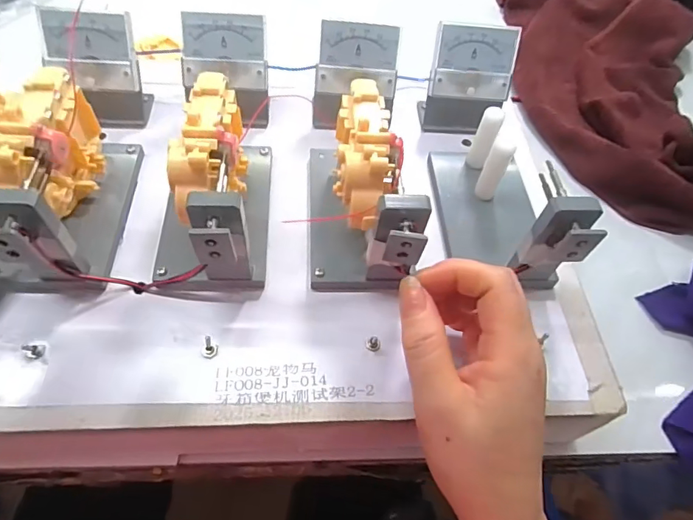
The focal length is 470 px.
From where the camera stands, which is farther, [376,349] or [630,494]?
[630,494]

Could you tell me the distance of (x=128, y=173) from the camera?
0.333 meters

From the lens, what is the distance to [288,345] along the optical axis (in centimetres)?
28.9

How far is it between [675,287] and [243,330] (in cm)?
36.5

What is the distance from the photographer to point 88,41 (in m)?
0.334

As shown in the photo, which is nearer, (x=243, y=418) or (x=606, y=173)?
(x=243, y=418)

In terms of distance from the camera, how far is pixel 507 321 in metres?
0.224

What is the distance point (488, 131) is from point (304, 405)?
227 millimetres

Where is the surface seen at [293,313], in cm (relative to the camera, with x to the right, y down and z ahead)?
(-3.4, 3.4, 30.1)

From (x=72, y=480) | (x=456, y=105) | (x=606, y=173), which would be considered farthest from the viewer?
(x=606, y=173)

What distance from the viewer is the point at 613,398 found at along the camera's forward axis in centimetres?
28.8

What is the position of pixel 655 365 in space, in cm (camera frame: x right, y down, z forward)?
(24.3, 8.3, 38.0)

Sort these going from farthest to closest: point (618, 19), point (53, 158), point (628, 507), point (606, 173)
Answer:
point (628, 507) → point (618, 19) → point (606, 173) → point (53, 158)

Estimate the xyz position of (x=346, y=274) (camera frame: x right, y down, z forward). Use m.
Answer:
(0.000, 0.009, 0.309)

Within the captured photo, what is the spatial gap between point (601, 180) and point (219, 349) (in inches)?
15.77

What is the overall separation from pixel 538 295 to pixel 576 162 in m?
0.224

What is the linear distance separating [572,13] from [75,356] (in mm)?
687

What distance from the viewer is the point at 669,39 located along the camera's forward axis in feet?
1.908

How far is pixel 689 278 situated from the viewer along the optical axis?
41.5 cm

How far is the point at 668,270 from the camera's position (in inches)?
16.86

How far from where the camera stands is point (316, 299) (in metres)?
0.308

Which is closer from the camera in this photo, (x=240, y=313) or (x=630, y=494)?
(x=240, y=313)
